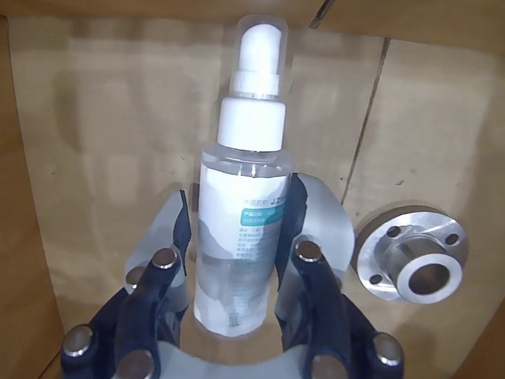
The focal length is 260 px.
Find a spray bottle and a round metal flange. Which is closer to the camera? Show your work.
Spray bottle: at (246, 170), depth ≈ 9.5 cm
Round metal flange: at (414, 250), depth ≈ 11.7 cm
Depths: 9.5 < 11.7
Answer: spray bottle
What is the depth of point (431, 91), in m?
0.107
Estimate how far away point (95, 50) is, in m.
0.115
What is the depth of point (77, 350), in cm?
6.3
